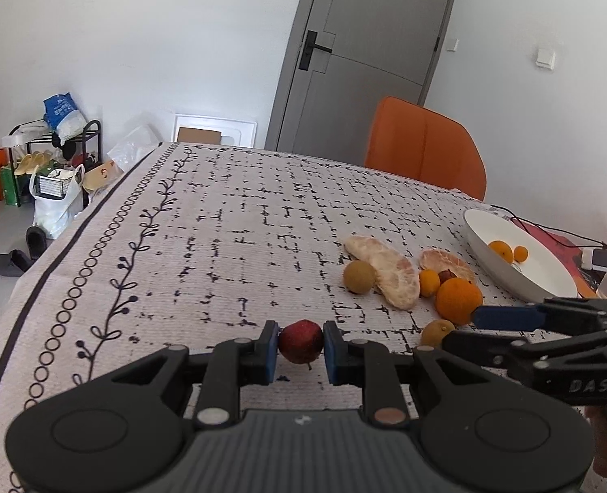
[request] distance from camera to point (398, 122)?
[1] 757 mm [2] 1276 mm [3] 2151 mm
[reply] [1] 757 mm
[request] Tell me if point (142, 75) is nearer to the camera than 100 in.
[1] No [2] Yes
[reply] [2] Yes
